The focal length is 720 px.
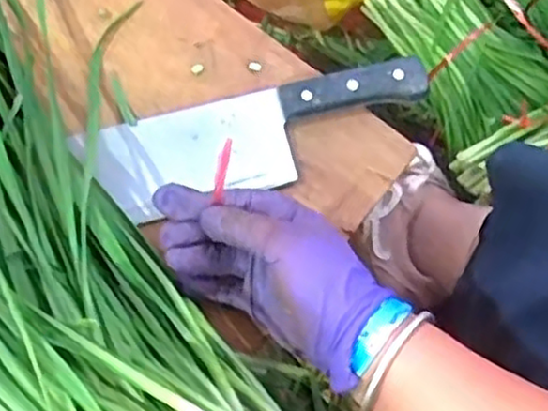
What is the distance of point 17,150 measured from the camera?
1.476ft

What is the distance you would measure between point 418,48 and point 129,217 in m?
0.37

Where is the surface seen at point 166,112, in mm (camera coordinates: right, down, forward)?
(-74, -65, 499)

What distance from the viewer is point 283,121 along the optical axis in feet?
1.61

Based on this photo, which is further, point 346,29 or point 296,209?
point 346,29

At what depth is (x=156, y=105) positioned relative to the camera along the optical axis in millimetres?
500

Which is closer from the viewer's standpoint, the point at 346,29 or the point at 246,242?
the point at 246,242

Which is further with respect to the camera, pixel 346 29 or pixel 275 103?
pixel 346 29

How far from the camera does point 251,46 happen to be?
514 mm

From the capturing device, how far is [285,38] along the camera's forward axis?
0.84 meters

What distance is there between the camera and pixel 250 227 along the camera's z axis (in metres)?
0.40

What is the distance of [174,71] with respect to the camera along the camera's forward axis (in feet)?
1.67

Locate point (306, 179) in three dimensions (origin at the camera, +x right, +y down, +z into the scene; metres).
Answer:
(0.022, -0.017, 0.483)

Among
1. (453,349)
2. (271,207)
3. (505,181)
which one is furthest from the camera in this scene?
(505,181)

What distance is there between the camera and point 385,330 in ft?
1.23

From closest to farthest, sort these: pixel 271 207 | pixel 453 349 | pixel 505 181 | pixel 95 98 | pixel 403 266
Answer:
pixel 453 349 < pixel 271 207 < pixel 95 98 < pixel 505 181 < pixel 403 266

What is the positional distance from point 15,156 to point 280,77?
0.607ft

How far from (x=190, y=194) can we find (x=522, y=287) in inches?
9.30

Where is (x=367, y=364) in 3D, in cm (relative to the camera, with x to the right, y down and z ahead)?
(4.9, 8.3, 37.7)

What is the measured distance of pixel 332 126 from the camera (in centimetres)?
49.5

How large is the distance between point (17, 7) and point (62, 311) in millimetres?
260

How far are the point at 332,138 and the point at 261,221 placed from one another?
0.11 m

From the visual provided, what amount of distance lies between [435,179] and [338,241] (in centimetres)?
31.0
